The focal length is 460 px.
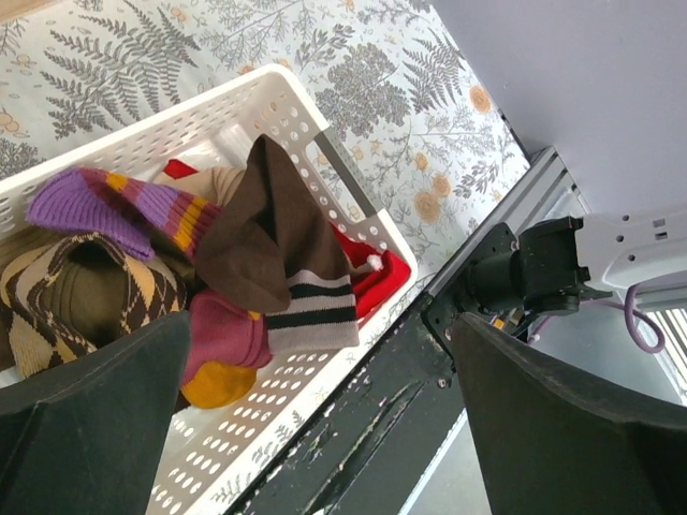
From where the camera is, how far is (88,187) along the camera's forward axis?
27.8 cm

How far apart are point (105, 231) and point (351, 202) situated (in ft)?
0.66

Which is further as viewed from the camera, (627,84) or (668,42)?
(627,84)

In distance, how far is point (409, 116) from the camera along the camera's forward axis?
56.2cm

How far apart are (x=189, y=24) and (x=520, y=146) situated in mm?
510

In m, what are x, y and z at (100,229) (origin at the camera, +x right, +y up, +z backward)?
(-0.144, 0.017, -0.267)

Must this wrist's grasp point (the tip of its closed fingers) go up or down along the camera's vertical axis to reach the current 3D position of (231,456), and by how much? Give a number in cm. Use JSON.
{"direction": "down", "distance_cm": 10.3}

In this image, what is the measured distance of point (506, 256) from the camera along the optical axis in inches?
19.73

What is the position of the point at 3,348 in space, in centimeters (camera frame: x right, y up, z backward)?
(-21.3, -5.7, -27.8)

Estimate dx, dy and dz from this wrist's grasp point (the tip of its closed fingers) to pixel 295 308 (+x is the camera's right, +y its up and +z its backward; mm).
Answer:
(-28, -17, -184)

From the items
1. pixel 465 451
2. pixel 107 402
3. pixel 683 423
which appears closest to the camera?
pixel 683 423

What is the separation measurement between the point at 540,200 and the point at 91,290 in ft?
1.98

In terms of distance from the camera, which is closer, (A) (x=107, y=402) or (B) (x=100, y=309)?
(A) (x=107, y=402)

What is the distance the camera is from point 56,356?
0.28 meters

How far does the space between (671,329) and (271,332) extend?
0.81m

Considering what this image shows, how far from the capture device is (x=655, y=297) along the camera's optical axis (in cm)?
74.1

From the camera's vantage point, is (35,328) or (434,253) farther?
(434,253)

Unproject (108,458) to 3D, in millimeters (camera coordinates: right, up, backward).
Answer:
(-48, -41, -92)

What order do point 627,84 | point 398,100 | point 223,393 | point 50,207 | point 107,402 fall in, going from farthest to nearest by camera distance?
point 627,84 → point 398,100 → point 223,393 → point 50,207 → point 107,402

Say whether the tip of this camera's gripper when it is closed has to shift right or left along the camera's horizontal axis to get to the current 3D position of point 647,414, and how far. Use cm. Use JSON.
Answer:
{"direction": "right", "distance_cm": 5.3}

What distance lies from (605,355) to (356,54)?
0.54 meters

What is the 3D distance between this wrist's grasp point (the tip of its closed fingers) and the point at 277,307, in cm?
15.4

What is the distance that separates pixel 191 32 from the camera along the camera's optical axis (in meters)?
0.42

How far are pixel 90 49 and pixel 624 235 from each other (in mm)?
464

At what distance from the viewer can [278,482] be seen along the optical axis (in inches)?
14.54

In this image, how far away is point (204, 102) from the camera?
31.8 centimetres

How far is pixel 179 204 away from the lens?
329 mm
